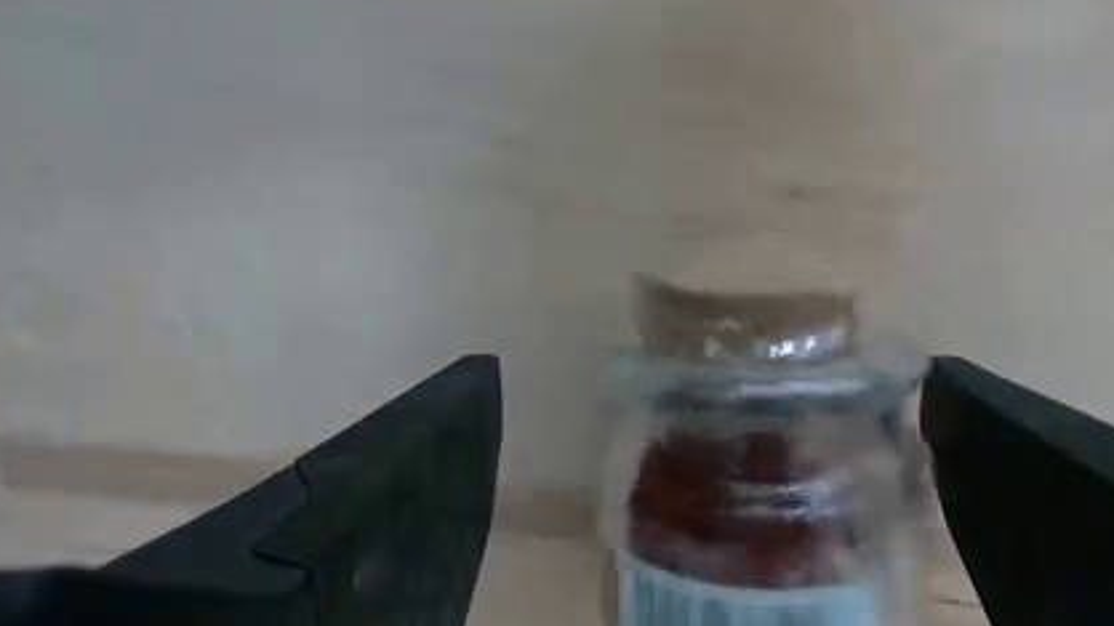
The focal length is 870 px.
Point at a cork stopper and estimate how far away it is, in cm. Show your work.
Location: (758, 307)
Endpoints: (635, 302), (856, 302)
Apparent size = 856 - 635 = 221 px
Real size ≈ 3.3 cm
Distance from the camera = focal length × real size / apparent size = 870 × 3.3 / 221 = 13.0 cm
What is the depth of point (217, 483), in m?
0.146
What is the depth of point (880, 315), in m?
0.129
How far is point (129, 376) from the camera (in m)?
0.144
